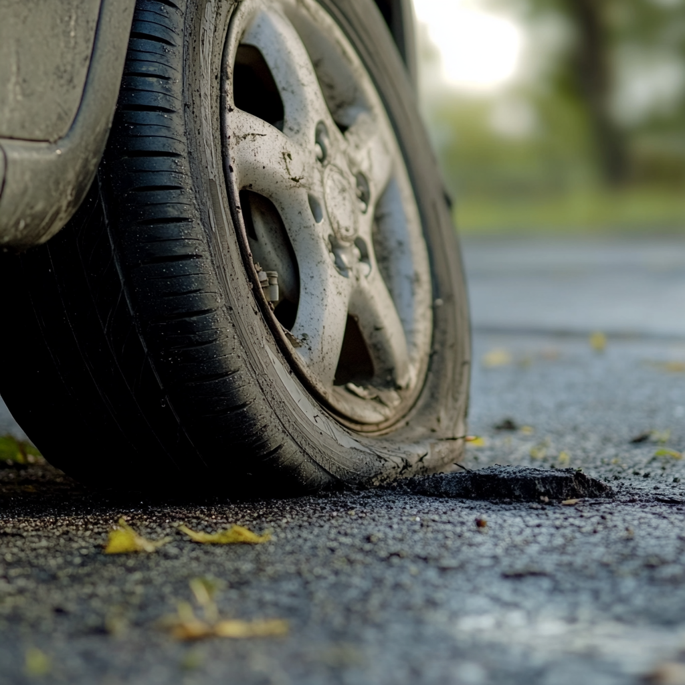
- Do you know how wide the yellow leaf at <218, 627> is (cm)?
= 4
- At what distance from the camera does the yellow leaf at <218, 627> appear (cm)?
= 104
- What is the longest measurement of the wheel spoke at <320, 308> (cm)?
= 15
